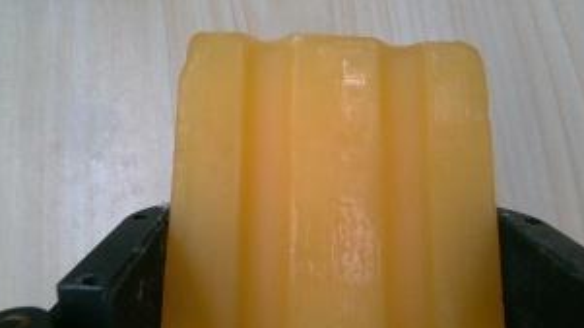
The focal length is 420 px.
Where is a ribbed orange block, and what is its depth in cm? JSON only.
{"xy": [334, 321], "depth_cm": 7.5}
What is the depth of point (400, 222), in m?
0.081
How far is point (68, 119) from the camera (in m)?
0.185
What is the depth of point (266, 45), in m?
0.092
